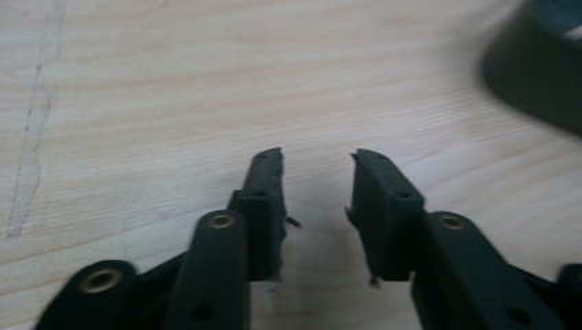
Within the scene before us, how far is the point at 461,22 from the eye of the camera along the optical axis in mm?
184

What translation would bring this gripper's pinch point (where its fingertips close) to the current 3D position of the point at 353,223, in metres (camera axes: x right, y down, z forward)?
(0.015, 0.015, 0.003)

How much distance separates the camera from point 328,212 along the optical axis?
119 millimetres

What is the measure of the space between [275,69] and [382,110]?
60 millimetres

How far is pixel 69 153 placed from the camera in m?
0.13

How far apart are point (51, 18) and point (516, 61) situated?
0.25 metres

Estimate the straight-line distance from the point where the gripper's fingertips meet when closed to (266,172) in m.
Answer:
0.03

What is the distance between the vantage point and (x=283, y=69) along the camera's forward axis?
0.16 meters

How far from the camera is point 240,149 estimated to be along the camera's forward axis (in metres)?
0.13

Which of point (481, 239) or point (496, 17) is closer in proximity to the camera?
point (481, 239)

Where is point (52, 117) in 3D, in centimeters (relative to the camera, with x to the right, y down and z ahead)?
(-11.2, -2.2, 13.9)

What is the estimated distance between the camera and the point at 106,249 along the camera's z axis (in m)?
0.11

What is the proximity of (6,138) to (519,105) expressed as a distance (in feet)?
0.79

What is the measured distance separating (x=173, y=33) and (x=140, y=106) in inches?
2.16

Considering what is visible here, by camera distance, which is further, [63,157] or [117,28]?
[117,28]

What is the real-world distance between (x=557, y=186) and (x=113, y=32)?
238 mm

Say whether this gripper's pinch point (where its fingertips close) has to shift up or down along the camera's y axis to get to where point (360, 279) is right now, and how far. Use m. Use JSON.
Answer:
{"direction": "down", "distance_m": 0.034}

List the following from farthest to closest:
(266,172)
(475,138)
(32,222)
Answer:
(475,138)
(32,222)
(266,172)

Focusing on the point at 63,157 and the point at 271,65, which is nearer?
the point at 63,157

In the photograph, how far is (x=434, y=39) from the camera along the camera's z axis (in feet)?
0.57

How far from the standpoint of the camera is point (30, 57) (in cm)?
15.8

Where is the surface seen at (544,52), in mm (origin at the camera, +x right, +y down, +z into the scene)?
(108, -48, 126)

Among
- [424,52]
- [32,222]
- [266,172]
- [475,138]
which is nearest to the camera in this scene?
[266,172]

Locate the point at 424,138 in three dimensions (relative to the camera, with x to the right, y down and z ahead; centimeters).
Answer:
(6.3, -1.3, 13.9)

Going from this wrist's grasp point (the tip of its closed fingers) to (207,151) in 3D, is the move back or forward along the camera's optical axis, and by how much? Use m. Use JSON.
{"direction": "forward", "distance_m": 0.018}

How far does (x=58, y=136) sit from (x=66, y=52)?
0.190ft

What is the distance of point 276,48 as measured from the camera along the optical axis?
0.546 ft
